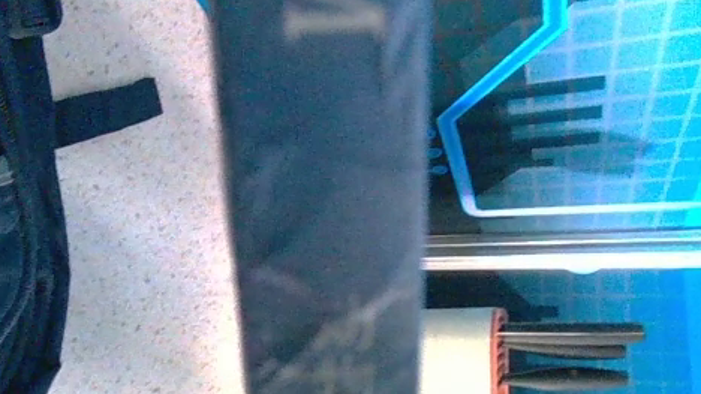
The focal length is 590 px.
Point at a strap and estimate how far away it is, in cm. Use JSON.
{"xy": [89, 116], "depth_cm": 33.4}
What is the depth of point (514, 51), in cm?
49.8
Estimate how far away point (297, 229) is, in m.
0.04
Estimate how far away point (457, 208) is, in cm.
76.0
